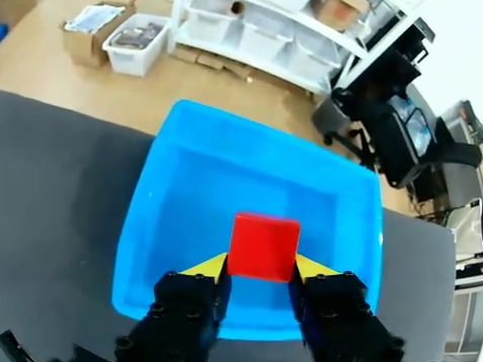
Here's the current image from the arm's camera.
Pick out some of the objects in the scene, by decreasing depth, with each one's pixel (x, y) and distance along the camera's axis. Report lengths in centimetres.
cardboard box: [207, 59]; 115.6 cm
cardboard box: [184, 53]; 113.1 cm
white metal shelf: [229, 49]; 109.2 cm
white plastic bin: [313, 57]; 106.6 cm
white plastic bin: [265, 32]; 97.0 cm
white plastic bin: [123, 61]; 89.7 cm
black office chair: [386, 142]; 89.1 cm
blue plastic bin: [206, 166]; 21.9 cm

